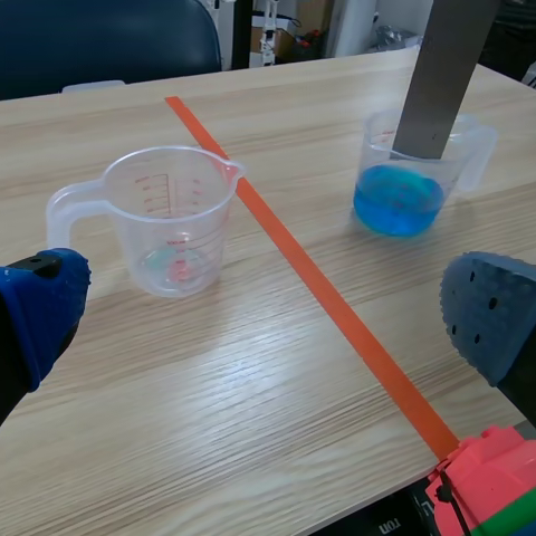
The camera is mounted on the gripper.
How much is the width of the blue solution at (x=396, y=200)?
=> About 7.2 centimetres across.
